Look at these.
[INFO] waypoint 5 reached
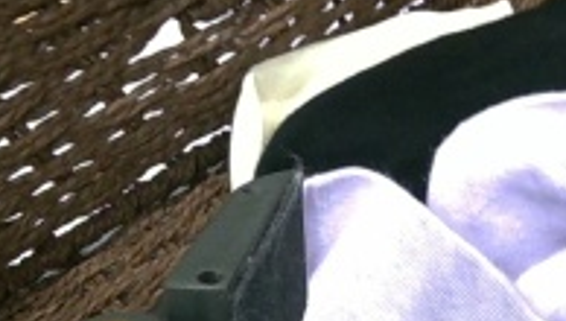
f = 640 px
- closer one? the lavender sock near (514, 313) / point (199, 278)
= point (199, 278)
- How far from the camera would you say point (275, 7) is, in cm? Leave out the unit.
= 20.8
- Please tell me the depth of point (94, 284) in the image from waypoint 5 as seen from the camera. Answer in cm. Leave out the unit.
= 22.8
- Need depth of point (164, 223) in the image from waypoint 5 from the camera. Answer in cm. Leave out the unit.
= 23.3
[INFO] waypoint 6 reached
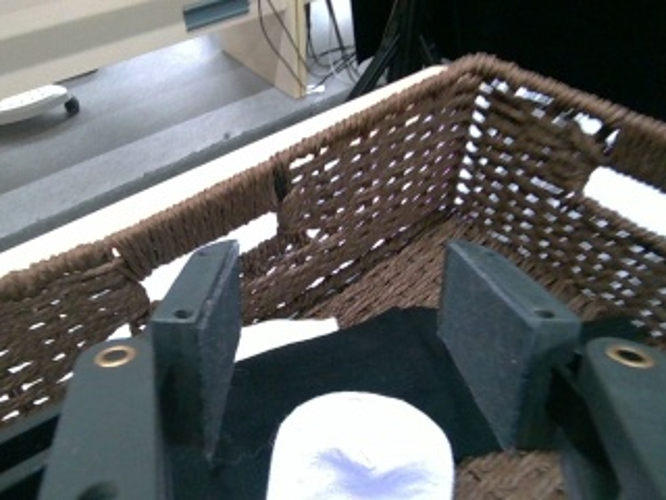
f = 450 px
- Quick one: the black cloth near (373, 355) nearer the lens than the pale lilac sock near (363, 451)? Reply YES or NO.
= NO
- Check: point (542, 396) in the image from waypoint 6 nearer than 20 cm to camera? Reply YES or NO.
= YES
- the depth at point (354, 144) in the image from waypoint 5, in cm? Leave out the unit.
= 19.9
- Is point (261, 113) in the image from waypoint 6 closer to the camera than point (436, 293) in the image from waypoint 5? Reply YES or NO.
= NO
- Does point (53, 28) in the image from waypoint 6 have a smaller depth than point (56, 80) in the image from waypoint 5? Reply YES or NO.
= NO
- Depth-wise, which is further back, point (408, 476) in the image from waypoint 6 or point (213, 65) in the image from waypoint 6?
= point (213, 65) in the image from waypoint 6
